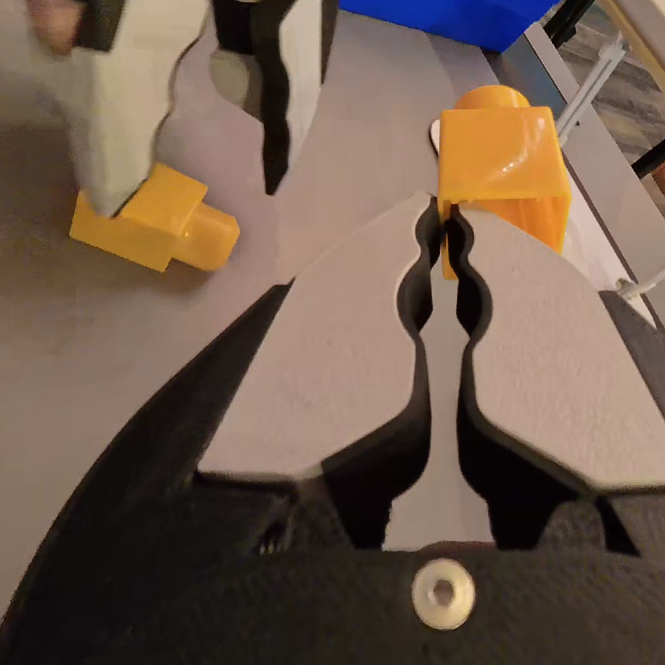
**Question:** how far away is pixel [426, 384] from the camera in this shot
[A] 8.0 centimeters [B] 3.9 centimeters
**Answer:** A

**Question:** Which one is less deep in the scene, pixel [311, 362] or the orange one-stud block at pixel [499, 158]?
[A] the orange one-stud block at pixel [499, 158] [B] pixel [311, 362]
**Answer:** B

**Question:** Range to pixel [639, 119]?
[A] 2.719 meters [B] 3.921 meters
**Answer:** A

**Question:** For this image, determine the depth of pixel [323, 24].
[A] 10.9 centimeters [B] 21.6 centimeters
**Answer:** B

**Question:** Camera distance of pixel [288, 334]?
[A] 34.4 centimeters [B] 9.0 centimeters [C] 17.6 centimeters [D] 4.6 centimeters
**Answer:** B

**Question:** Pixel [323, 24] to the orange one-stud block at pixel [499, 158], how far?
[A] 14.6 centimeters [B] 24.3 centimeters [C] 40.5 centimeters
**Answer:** A

